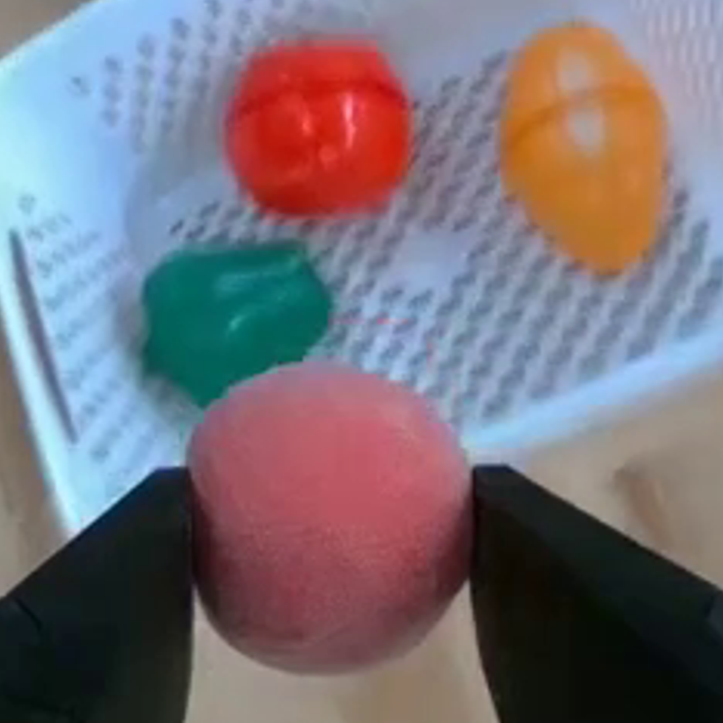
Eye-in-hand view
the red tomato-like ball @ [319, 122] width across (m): 0.052
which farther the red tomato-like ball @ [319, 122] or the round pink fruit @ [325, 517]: red tomato-like ball
